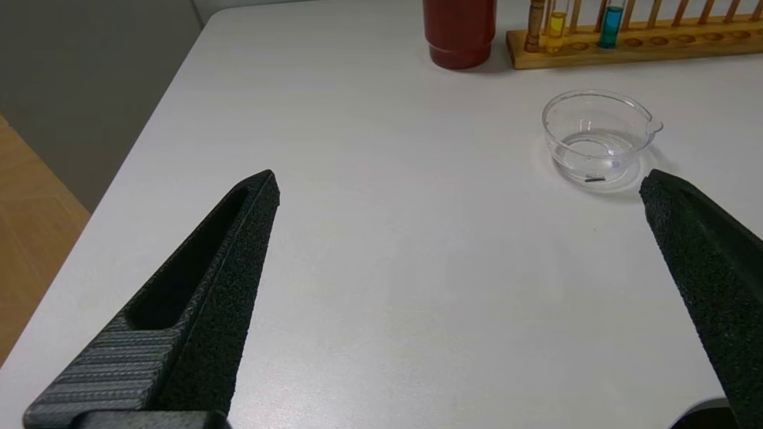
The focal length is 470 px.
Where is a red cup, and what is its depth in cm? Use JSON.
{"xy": [459, 3], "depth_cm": 45.7}
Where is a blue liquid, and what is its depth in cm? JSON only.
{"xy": [614, 12], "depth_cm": 47.9}
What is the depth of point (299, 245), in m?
0.359
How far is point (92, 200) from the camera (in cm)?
97.0
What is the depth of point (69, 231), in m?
1.469
